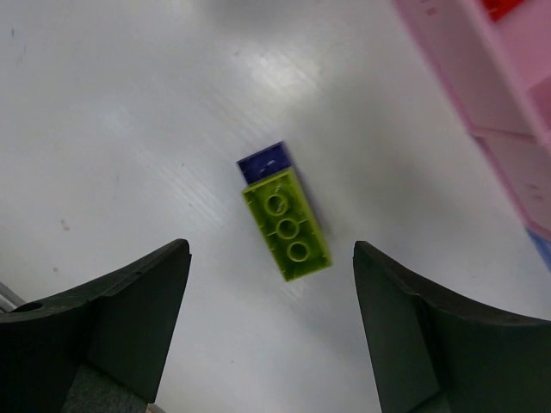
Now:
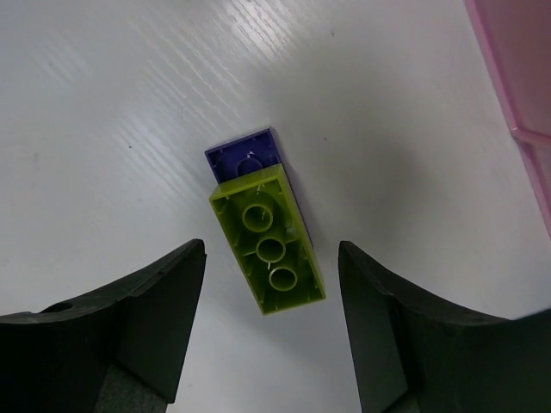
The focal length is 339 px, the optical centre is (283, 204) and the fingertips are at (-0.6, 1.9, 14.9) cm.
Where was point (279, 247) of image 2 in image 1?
[293, 226]
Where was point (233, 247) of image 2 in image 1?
[260, 228]
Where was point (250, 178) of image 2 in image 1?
[269, 177]
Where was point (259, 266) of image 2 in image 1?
[280, 242]
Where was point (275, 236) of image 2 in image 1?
[290, 217]
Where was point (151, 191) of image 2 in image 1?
[198, 196]
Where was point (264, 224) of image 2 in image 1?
[281, 210]
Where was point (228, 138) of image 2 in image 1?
[253, 151]
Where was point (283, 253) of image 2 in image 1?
[297, 231]
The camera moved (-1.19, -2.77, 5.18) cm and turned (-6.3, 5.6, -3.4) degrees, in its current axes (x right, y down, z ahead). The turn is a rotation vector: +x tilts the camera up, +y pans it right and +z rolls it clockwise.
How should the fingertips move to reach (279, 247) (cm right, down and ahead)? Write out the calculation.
In image 1: (293, 226)
Lens distortion: small
With the camera's turn undone = (293, 226) rotated by (6.3, -5.6, 3.4) degrees = (260, 188)
Parallax in y = 188 - 247 = -59 px
Pixels from centre = 188 - 204 = -16 px
Depth = (focal length * move down - pixels from centre * move ahead) / parallax = (339 * (-2.77) - (-16) * 5.18) / (-59) = (-939.03 - (-82.88)) / (-59) = -856.15 / (-59) = 14.5 cm
Right of the camera = (x - centre x) * depth / focal length = (279 - 283) * 14.5 / 339 = -0.2 cm
Down from the camera = (y - centre y) * depth / focal length = (247 - 204) * 14.5 / 339 = 1.8 cm
From the fingertips = (right, down, depth) - fingertips = (-0.2, 1.8, 14.5) - (-0.6, 1.9, 14.9) = (0.4, -0.1, -0.4) cm
Between the fingers? yes
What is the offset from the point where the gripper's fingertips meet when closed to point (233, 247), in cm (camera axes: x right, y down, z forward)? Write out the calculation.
In image 1: (260, 228)
Lens distortion: small
With the camera's turn undone = (260, 228) rotated by (6.3, -5.6, 3.4) degrees = (226, 188)
Parallax in y = 188 - 247 = -59 px
Pixels from centre = 188 - 204 = -16 px
Depth = (focal length * move down - pixels from centre * move ahead) / parallax = (339 * (-2.77) - (-16) * 5.18) / (-59) = (-939.03 - (-82.88)) / (-59) = -856.15 / (-59) = 14.5 cm
Right of the camera = (x - centre x) * depth / focal length = (233 - 283) * 14.5 / 339 = -2.1 cm
Down from the camera = (y - centre y) * depth / focal length = (247 - 204) * 14.5 / 339 = 1.8 cm
From the fingertips = (right, down, depth) - fingertips = (-2.1, 1.8, 14.5) - (-0.6, 1.9, 14.9) = (-1.5, -0.1, -0.4) cm
Between the fingers? yes
